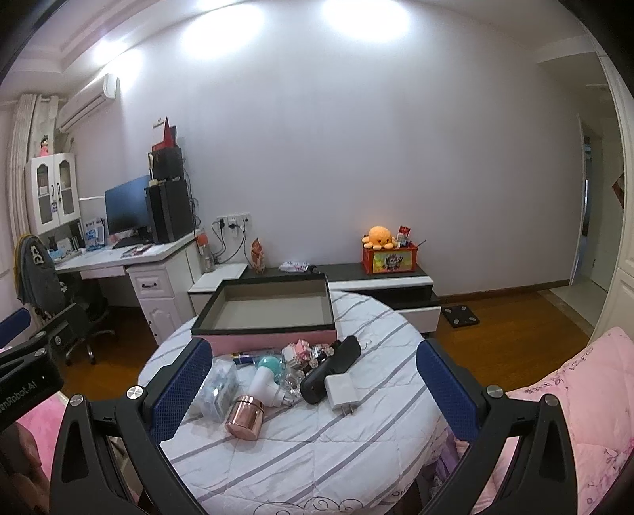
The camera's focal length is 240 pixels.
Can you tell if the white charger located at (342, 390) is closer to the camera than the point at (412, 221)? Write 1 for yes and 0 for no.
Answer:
1
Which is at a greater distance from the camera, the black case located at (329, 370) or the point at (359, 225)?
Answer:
the point at (359, 225)
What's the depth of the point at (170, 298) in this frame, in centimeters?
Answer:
around 121 centimeters
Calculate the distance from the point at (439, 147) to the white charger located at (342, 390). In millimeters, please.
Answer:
around 1681 millimeters
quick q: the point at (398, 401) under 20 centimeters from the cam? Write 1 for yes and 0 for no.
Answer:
0
